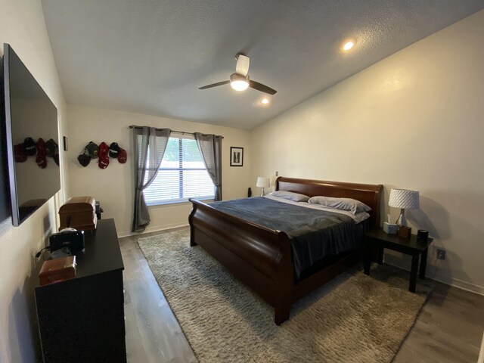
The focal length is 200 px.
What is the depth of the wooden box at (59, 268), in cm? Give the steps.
Edges: (38, 274), (76, 265)
True size ≈ 21.4 cm
Size in pixels = √((76 - 38)² + (274 - 265)²) = 39 px
Depth = focal length × true size / size in pixels = 200 × 21.4 / 39 = 109.7 cm
